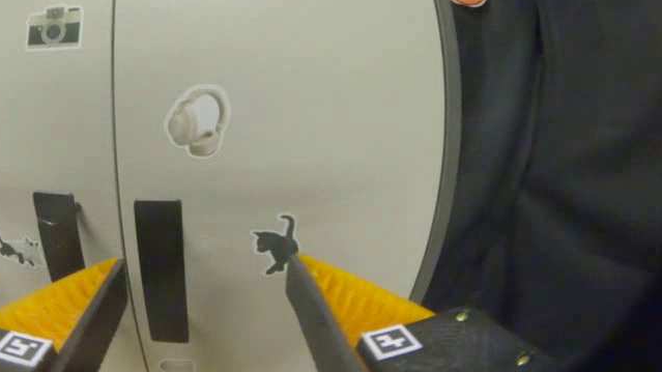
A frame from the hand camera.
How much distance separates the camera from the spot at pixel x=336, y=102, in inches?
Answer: 8.6 in or so.
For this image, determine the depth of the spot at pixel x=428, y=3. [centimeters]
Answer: It's 22.0 cm away.
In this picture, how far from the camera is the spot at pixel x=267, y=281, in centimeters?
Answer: 24.3 cm from the camera.
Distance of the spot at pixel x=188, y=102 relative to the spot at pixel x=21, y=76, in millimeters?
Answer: About 128 mm, straight-line.
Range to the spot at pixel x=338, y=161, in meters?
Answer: Maybe 0.230 m.
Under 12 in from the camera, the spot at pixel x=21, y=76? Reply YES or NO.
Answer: YES
